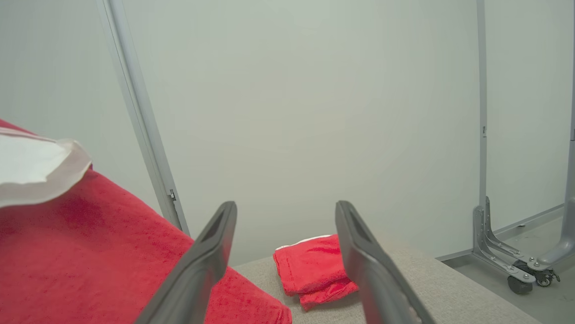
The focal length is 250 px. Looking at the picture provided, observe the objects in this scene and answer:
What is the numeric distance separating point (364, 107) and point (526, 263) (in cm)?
69.2

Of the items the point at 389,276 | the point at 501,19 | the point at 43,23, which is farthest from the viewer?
the point at 501,19

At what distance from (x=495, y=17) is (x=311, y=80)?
22.43 inches

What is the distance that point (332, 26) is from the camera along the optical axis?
704 millimetres

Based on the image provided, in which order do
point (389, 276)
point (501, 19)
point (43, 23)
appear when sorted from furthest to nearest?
point (501, 19) > point (43, 23) > point (389, 276)

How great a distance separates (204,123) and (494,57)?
2.859 feet

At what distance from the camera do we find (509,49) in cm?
75.1

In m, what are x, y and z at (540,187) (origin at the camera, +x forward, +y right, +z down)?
(0.834, 0.881, 0.086)

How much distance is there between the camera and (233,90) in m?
0.698

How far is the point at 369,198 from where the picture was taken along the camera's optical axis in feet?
2.554

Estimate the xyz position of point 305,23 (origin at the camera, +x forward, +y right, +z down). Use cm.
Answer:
(69.7, 4.7, -37.2)

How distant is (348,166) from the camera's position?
0.760 m

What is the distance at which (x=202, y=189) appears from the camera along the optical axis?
0.709 m

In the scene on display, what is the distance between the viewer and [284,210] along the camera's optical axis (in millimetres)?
750

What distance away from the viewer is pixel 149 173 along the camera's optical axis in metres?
0.691

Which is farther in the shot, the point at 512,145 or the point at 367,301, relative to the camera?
the point at 512,145

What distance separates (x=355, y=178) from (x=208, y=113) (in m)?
0.472

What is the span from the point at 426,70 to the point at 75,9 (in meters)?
0.961

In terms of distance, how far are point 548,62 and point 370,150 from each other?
628 millimetres

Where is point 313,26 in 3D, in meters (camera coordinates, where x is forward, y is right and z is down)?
(0.700, 0.070, -0.364)

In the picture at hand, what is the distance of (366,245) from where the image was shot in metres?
0.080

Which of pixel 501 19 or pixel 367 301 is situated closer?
pixel 367 301
